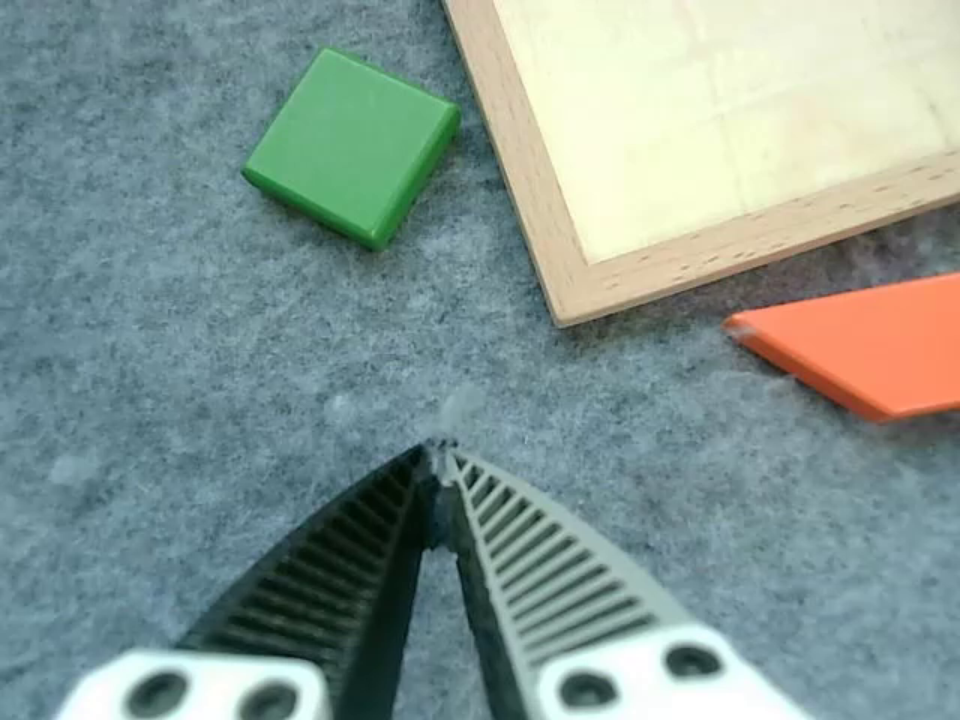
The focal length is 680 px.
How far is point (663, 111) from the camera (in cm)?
14.6
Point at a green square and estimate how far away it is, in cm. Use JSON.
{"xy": [353, 146], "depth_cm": 14.4}
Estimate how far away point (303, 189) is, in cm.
14.3
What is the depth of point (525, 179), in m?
0.141
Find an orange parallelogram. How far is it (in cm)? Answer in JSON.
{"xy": [870, 345], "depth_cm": 12.8}
